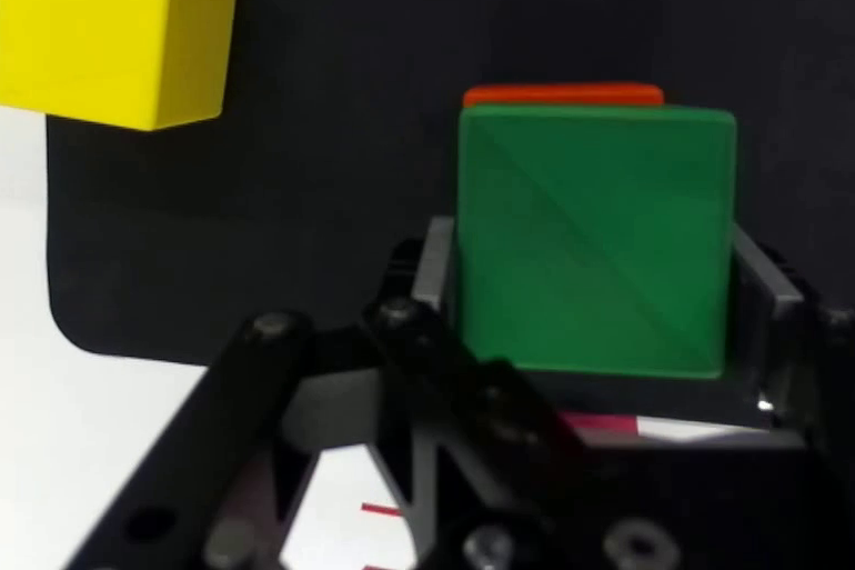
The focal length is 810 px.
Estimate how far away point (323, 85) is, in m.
0.265
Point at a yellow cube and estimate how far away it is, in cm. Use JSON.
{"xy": [80, 27], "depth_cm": 21.7}
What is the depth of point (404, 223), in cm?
26.9
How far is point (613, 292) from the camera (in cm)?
15.4
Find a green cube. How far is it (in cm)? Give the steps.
Pixel: (596, 216)
Edges: (458, 235), (731, 243)
Span in the image = √((731 - 458)² + (243 - 235)²) = 273 px
Actual span ≈ 5.1 cm
Depth = focal length × actual span / span in the image = 810 × 5.1 / 273 = 15.1 cm
